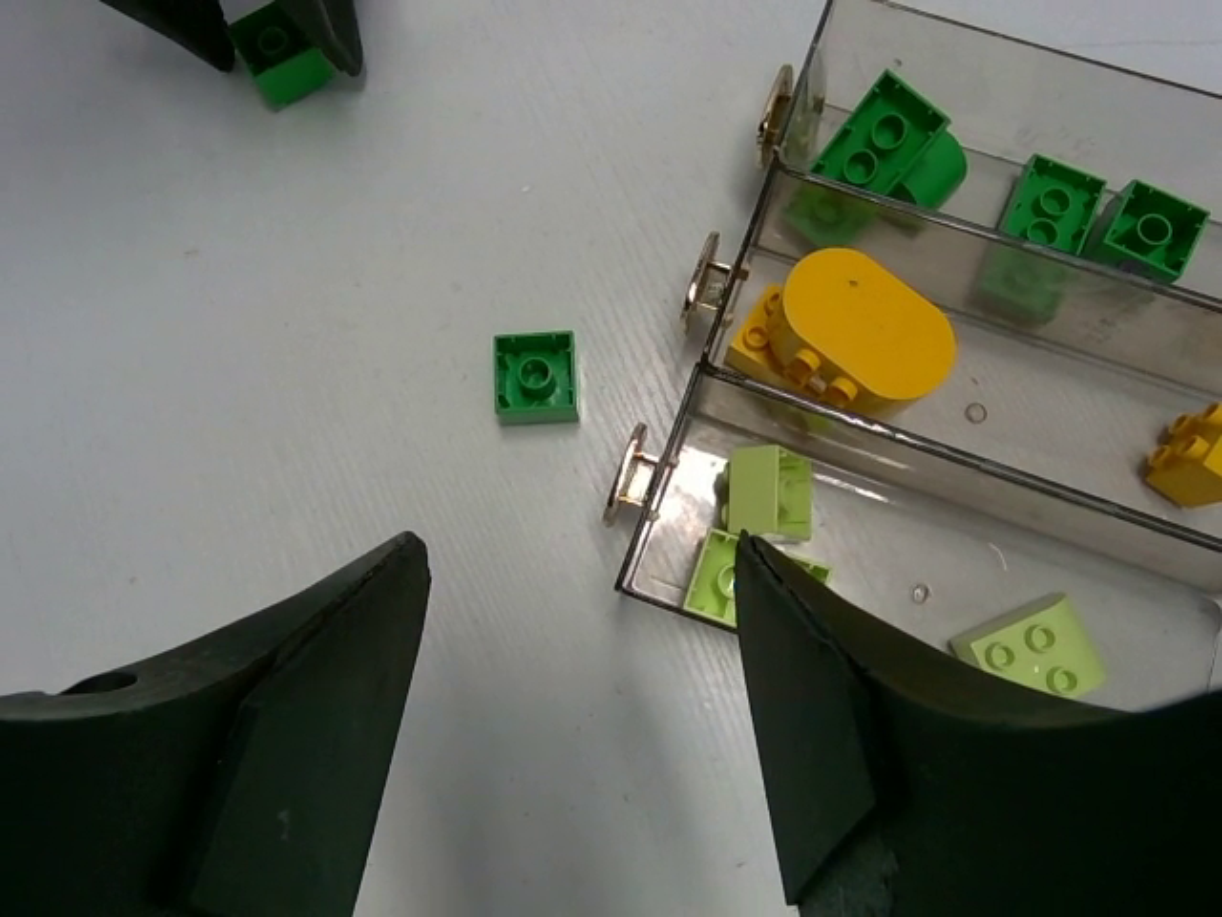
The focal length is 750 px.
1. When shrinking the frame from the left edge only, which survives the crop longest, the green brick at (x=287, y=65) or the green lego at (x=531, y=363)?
The green lego
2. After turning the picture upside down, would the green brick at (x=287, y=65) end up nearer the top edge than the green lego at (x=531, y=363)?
No
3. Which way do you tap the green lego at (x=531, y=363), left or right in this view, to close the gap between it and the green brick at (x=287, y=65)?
Left
